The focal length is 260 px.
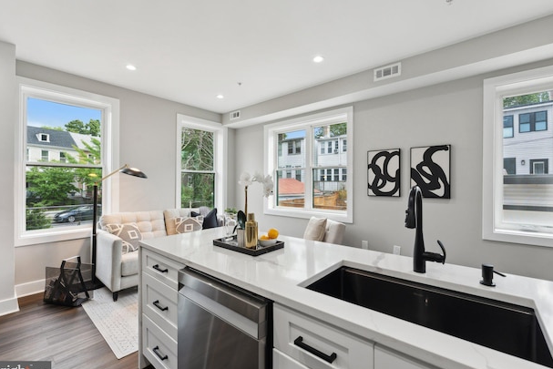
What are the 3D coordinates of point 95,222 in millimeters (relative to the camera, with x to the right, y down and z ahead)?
(-2273, 481, 3309)

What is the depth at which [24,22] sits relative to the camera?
2364 millimetres

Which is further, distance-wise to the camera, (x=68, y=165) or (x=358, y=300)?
(x=68, y=165)

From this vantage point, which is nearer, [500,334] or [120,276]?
[500,334]

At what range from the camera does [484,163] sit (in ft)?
8.80

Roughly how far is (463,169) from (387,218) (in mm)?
1001

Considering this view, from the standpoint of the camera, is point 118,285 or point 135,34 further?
point 118,285

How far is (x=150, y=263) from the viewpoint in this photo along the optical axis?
180cm

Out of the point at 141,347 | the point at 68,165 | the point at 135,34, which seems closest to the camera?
the point at 141,347

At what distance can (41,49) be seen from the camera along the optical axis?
2.82 meters

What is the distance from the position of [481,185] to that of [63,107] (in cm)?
512

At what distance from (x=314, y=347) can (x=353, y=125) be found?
326 cm

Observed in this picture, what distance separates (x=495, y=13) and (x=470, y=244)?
218 cm

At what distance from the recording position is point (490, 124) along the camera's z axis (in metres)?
2.65

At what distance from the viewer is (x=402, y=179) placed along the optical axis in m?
3.26

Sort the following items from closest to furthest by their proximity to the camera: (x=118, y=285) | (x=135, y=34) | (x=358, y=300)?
(x=358, y=300)
(x=135, y=34)
(x=118, y=285)

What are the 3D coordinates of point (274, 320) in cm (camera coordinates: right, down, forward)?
(-1, 54, 104)

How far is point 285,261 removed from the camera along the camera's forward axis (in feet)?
4.71

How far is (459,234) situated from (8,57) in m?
5.10

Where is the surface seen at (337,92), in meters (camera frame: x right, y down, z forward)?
(0.81, -1.23, 3.49)

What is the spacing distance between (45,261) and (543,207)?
5595 mm

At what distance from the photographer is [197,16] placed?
226 centimetres

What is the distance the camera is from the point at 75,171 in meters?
3.56
